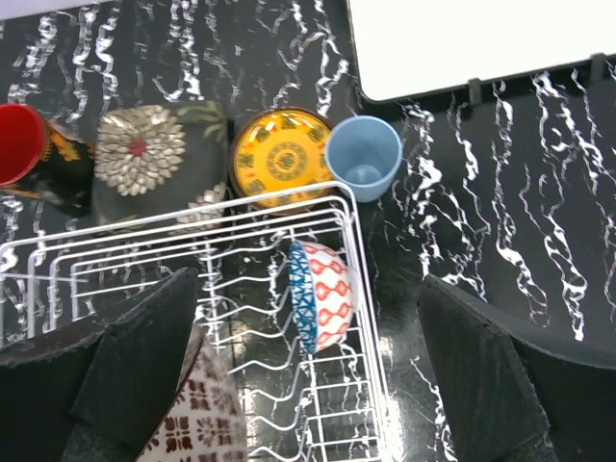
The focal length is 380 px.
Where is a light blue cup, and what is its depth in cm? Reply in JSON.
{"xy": [364, 160], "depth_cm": 47.8}
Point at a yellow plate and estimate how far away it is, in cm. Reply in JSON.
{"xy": [279, 168], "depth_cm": 50.6}
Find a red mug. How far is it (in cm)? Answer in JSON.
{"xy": [19, 144], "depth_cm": 49.3}
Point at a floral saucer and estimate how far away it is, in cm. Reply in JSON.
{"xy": [144, 154], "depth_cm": 53.4}
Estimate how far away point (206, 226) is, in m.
0.500
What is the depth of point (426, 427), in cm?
42.7
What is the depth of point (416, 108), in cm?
50.0
